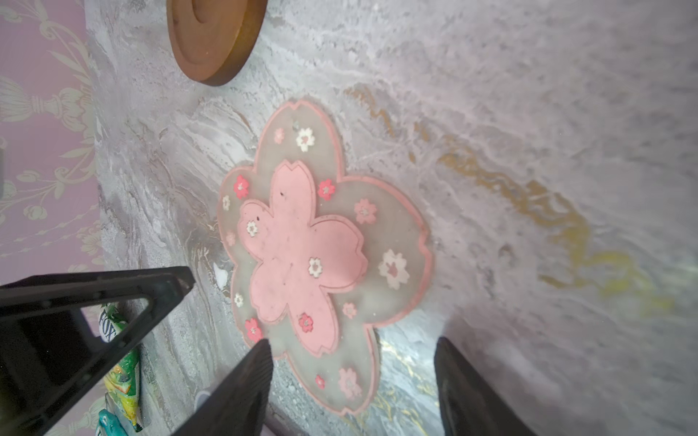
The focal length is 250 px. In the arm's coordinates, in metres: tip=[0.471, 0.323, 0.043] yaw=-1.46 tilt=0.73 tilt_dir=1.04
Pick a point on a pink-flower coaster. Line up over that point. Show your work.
Pink-flower coaster: pixel (323, 233)
Spot straight below the gripper: (377, 326)
Error right in the image: about -0.030 m
Error up in the image: about 0.038 m
Image right, in the arm's axes = (cos(yaw), sin(yaw)) = (cos(-1.46), sin(-1.46)) = (0.111, -0.994)
Image up, in the arm's axes = (-sin(yaw), cos(yaw)) = (0.994, 0.111)
Move = error right * image right + error up * image up = -0.030 * (0.111, -0.994) + 0.038 * (0.994, 0.111) = (0.034, 0.034) m
New position = tip + move = (0.471, 0.323) + (0.034, 0.034) = (0.505, 0.357) m
Distance to move = sqrt(0.034^2 + 0.034^2) = 0.048 m
Lined up to begin with (within 0.02 m)? 0.048 >= 0.02, so no
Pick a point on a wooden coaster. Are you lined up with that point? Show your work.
Wooden coaster: pixel (214, 28)
Spot straight below the gripper: (377, 326)
Error right in the image: about -0.109 m
Error up in the image: about 0.155 m
Image right, in the arm's axes = (cos(yaw), sin(yaw)) = (cos(-1.46), sin(-1.46)) = (0.111, -0.994)
Image up, in the arm's axes = (-sin(yaw), cos(yaw)) = (0.994, 0.111)
Move = error right * image right + error up * image up = -0.109 * (0.111, -0.994) + 0.155 * (0.994, 0.111) = (0.142, 0.126) m
New position = tip + move = (0.471, 0.323) + (0.142, 0.126) = (0.613, 0.449) m
Distance to move = sqrt(0.142^2 + 0.126^2) = 0.190 m
Lined up (within 0.02 m)? 0.190 >= 0.02, so no
